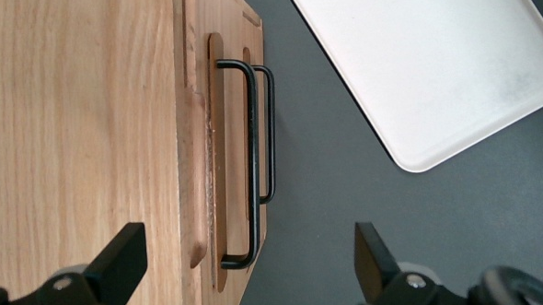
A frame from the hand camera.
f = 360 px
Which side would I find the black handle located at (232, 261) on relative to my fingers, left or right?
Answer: Left, no doubt.
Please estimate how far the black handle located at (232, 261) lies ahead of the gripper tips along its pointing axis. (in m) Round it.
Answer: Approx. 0.12 meters.
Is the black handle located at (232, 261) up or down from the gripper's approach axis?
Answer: Move the gripper down.
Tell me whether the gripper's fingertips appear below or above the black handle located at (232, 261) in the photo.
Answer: The gripper's fingertips appear above the black handle located at (232, 261) in the photo.
